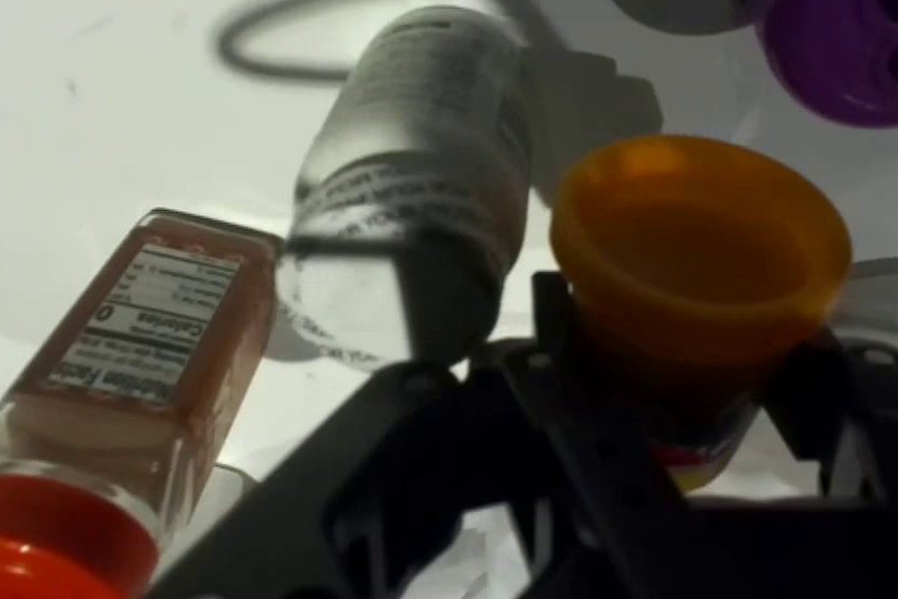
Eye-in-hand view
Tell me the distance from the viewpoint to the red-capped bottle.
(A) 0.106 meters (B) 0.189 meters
(B) 0.189 meters
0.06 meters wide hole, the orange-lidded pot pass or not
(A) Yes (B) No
(A) Yes
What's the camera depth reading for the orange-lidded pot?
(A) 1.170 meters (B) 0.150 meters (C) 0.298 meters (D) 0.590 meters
(B) 0.150 meters
